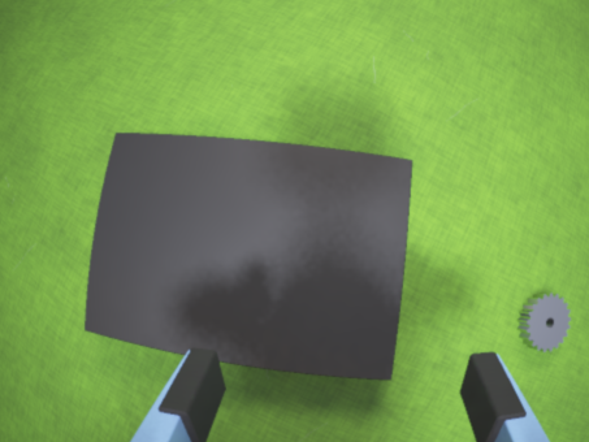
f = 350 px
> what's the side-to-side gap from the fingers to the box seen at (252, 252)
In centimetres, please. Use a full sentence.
For the fingers to line up with the box seen at (252, 252), the hand should shift 5.2 cm left.
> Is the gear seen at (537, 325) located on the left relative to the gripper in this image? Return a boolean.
False
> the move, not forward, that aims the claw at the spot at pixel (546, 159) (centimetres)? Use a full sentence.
Aiming the tool tip at the spot at pixel (546, 159) without moving forward requires 16.5 cm right and 4.2 cm up.
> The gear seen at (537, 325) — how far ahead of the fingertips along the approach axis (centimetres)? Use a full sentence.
The along-axis distance from the fingertips to the gear seen at (537, 325) works out to 10.9 cm.
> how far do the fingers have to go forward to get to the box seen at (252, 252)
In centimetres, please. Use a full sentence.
The approach-axis offset between the TCP and the box seen at (252, 252) is 10.5 cm.
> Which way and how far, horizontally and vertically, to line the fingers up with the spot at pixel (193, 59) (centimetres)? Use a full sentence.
To line the gripper up with the spot at pixel (193, 59), it should move 12.0 cm left and 11.8 cm up.
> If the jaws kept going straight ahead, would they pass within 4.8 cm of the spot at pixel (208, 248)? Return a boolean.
False
